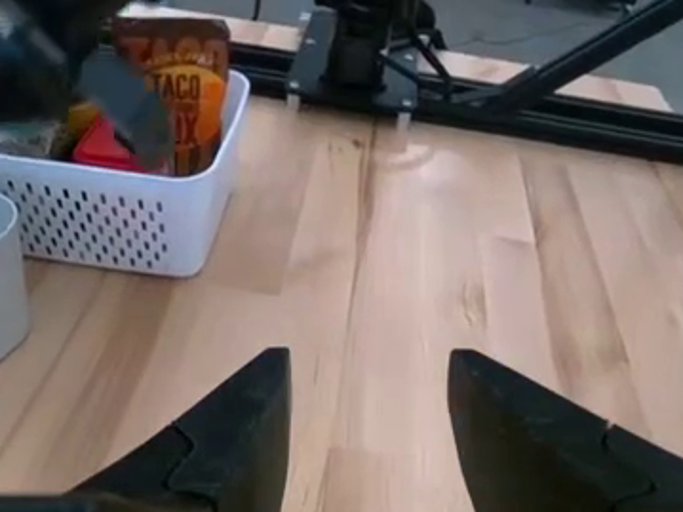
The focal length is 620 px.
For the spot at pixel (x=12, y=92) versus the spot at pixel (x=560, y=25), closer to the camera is the spot at pixel (x=12, y=92).
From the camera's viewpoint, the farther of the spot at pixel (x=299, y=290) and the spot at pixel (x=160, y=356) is the spot at pixel (x=299, y=290).
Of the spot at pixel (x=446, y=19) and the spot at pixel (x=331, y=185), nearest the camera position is the spot at pixel (x=331, y=185).
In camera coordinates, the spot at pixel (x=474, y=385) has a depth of 9.0 centimetres.
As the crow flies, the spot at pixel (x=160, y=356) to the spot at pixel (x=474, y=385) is 29.5 centimetres.
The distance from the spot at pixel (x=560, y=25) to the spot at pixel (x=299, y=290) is 340.7 centimetres.
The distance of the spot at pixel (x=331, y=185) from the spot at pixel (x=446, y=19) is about 298.2 centimetres.
